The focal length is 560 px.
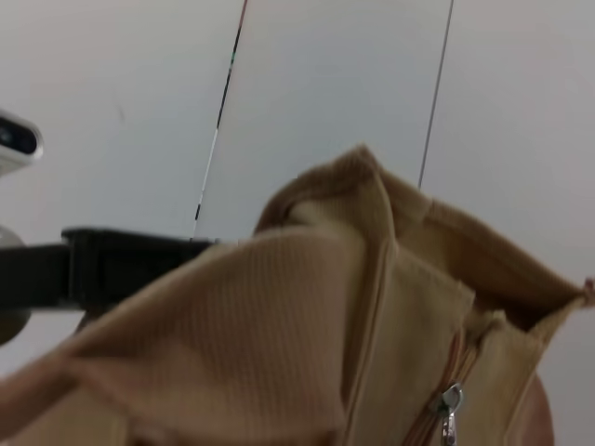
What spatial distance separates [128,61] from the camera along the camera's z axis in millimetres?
807

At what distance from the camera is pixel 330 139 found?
741mm

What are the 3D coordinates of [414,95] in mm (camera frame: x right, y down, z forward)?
(133, -155, 679)

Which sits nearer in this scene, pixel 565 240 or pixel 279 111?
pixel 565 240

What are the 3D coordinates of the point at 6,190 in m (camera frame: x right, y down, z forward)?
(-0.369, -0.043, 0.707)

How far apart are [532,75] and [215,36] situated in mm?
509

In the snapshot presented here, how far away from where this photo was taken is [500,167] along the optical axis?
587 millimetres

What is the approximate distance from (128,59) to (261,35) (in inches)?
8.37

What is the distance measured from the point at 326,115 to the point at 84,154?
331mm

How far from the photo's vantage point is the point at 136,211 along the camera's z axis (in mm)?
811

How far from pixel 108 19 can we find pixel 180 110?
15.6 centimetres

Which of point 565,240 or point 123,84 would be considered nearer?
point 565,240

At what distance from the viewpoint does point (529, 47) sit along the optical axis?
0.606m

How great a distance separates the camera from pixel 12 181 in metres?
0.710

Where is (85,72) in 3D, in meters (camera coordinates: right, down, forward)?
(-0.294, -0.206, 0.767)

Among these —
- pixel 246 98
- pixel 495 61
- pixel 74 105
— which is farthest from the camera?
pixel 246 98

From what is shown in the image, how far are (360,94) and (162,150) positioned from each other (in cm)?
30.8

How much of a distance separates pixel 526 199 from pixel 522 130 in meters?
0.075

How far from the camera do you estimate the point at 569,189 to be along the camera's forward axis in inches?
21.23

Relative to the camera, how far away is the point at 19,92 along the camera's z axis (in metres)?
0.716

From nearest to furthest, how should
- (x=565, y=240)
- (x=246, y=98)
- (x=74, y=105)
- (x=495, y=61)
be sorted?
(x=565, y=240)
(x=495, y=61)
(x=74, y=105)
(x=246, y=98)

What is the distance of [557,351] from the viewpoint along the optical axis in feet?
1.663

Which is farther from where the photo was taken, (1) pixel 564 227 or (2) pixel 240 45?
(2) pixel 240 45
